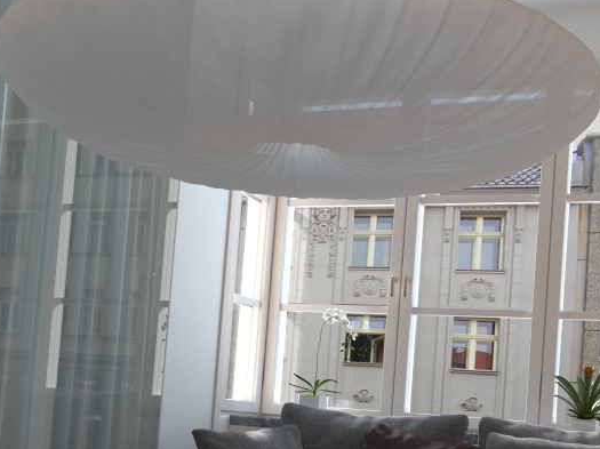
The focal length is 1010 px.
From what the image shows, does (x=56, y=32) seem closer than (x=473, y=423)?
Yes

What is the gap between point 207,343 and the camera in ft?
14.8

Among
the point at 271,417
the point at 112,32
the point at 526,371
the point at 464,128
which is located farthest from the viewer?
the point at 526,371

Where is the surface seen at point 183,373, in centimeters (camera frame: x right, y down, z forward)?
(-50, 64, 432)

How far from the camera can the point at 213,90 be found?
2.11m

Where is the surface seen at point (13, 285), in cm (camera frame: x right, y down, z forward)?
(-94, 20, 332)

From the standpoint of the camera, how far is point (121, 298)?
390 cm

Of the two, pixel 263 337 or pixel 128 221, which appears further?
pixel 263 337

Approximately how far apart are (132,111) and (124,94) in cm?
7

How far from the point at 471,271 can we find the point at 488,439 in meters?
59.3

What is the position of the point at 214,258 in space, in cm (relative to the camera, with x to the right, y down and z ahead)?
(-39, 16, 459)

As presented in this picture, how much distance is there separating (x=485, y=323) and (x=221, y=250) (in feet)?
191

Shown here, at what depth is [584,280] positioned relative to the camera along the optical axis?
58.7 m

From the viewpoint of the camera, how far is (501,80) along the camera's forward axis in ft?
6.83

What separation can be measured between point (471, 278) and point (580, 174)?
28.7 ft

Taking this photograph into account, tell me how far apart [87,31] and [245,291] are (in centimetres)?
3733

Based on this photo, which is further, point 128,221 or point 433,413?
point 433,413

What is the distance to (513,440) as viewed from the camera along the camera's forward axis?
12.3 ft

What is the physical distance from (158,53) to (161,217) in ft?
7.19

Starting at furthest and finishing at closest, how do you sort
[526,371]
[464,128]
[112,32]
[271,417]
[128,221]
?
[526,371] → [271,417] → [128,221] → [464,128] → [112,32]

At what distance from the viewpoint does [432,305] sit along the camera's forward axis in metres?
63.1

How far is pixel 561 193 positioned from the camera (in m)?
4.62

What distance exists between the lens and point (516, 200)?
472 centimetres
